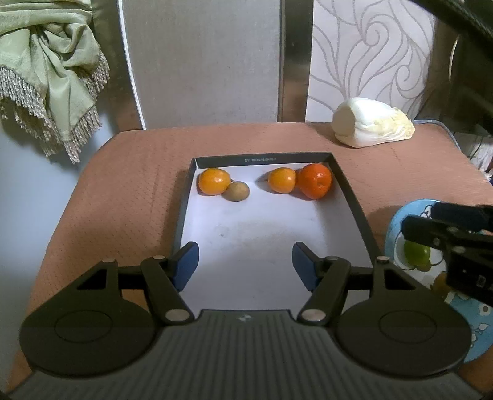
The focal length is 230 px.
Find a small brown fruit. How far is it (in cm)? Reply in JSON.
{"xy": [238, 190], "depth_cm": 25.9}
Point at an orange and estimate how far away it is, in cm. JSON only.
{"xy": [314, 178], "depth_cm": 24.7}
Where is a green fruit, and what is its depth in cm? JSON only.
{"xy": [416, 253], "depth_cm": 18.2}
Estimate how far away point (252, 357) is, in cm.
4.4
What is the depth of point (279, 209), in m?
0.258
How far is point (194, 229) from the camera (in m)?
0.239
